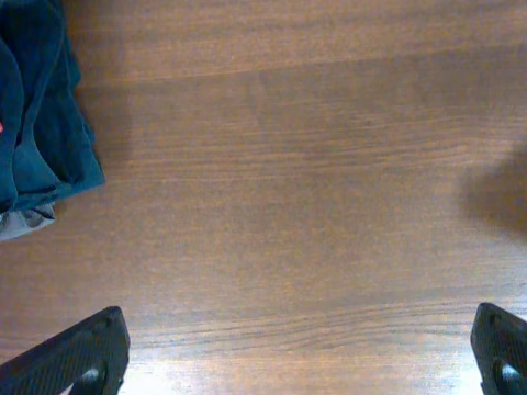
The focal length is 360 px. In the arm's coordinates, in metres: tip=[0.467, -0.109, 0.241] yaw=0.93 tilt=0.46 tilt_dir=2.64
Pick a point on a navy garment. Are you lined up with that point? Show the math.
Navy garment: pixel (34, 166)
Spot straight below the gripper: (319, 234)
Offset right in the image ≈ -0.239 m
Offset up in the image ≈ 0.058 m
Image right, in the arm's axes = (cos(yaw), sin(yaw)) = (cos(0.93), sin(0.93)) = (0.598, 0.802)
Image up, in the arm's axes = (-sin(yaw), cos(yaw)) = (-0.802, 0.598)
Move = offset right × image right + offset up × image up = -0.239 × (0.598, 0.802) + 0.058 × (-0.802, 0.598) = (-0.189, -0.157) m
New position = tip + move = (0.467, -0.109) + (-0.189, -0.157) = (0.278, -0.266) m
Length of the move = √((-0.189)² + (-0.157)²) = 0.246 m
Lined up (within 0.02 m)? 0.246 ≥ 0.02, so no
